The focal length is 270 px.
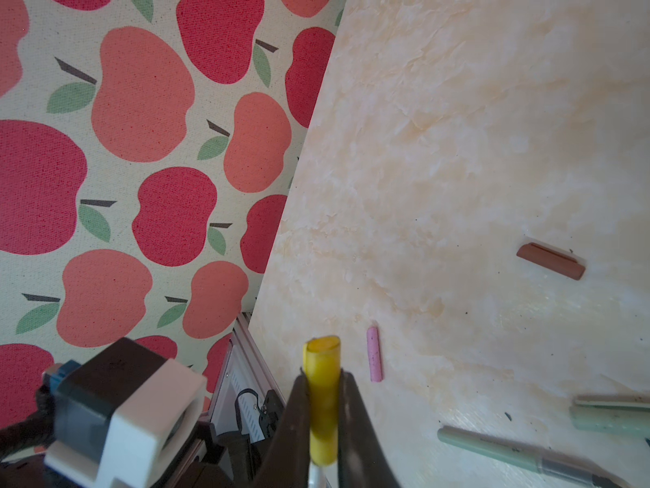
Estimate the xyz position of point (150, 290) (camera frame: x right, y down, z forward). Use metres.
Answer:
(-0.346, 0.084, 0.540)

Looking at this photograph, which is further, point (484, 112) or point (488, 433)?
point (484, 112)

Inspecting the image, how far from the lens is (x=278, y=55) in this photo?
525 millimetres

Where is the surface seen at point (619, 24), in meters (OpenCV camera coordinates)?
(0.228, -0.159, 0.206)

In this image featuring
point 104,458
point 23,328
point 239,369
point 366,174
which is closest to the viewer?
point 104,458

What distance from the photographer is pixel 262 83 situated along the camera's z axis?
524 millimetres

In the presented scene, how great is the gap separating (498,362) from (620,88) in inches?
8.73

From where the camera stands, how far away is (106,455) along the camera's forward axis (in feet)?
0.346

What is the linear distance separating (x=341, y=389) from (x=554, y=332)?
22.1cm

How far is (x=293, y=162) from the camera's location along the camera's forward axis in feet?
2.022

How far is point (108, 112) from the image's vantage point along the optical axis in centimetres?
41.2

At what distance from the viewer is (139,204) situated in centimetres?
47.7

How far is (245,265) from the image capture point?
638 millimetres

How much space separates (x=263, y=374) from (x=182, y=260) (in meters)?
0.268

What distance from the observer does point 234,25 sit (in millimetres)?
467

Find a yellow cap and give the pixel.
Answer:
(323, 397)

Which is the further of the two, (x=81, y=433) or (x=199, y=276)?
(x=199, y=276)

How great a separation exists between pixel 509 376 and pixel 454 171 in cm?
18.8
